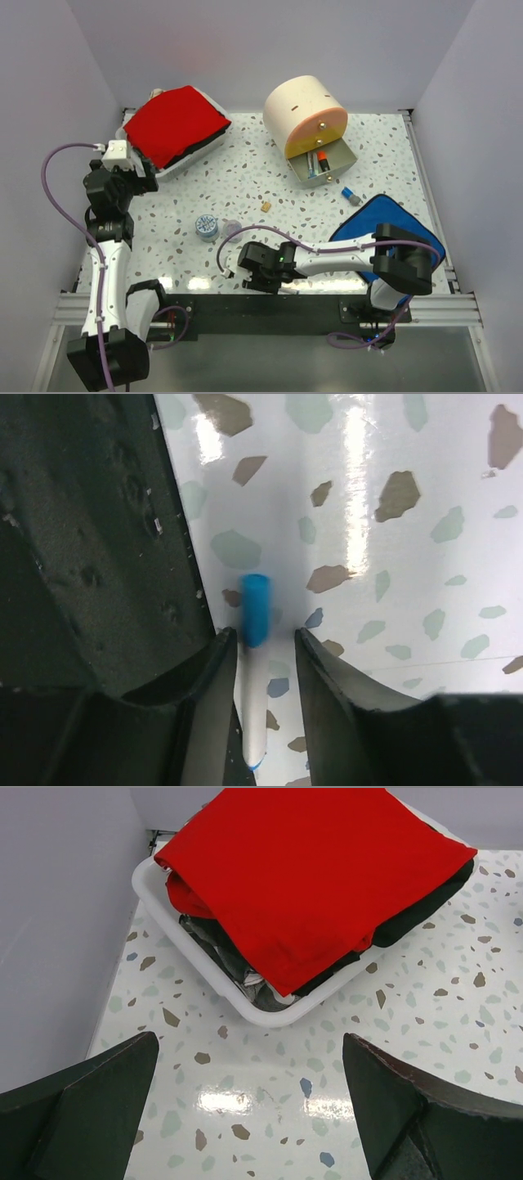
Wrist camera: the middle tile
Question: does the camera sit more than 11 inches from the spot at pixel (245, 509)
(Y/N)
Answer: N

Question: Find the distance between the blue cap located at (255, 608) and the camera. Round it. Reply in plain English.
Answer: It's roughly 5 inches from the lens.

Question: Could you tell me how far apart the blue cap located at (255, 608) and the spot at pixel (272, 647) really are? Round it. Reply in plain English.
Answer: It's about 1 inch.

Question: How far into the scene is the spot at pixel (158, 763), counting from the camera? Round it. Reply in plain English.
Answer: Estimated at 2 inches.

Question: How much farther off is the spot at pixel (272, 647) than the spot at pixel (330, 554)? Round it. Reply in plain English.
Answer: Depth difference is 1 inch.

Question: Straight-line distance, the spot at pixel (296, 603) to the spot at pixel (158, 763)? Round it. Reply in plain English.
Answer: It's about 4 inches.

Question: Checking: how far is the spot at pixel (267, 590) from my camera right now? Round it. Reply in plain English.
Answer: 5 inches, roughly.

Question: What depth does the camera see the spot at pixel (41, 625) at? Round it. Reply in plain English.
Answer: Around 6 inches.

